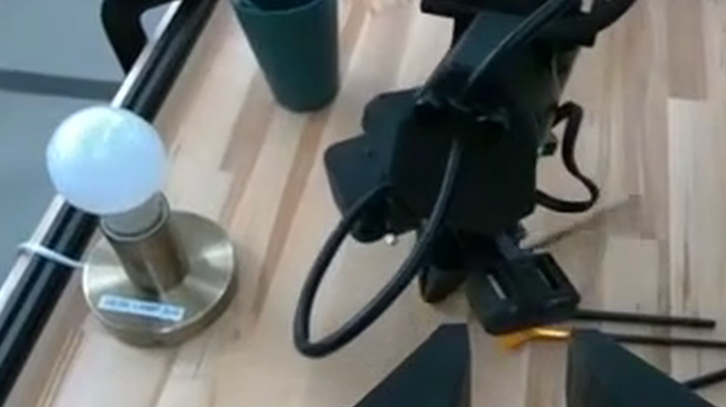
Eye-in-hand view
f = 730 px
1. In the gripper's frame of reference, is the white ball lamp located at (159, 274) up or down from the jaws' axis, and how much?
Down by 117 mm.
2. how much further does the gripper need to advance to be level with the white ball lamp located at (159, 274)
Roughly 327 mm.
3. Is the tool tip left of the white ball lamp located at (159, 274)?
No.
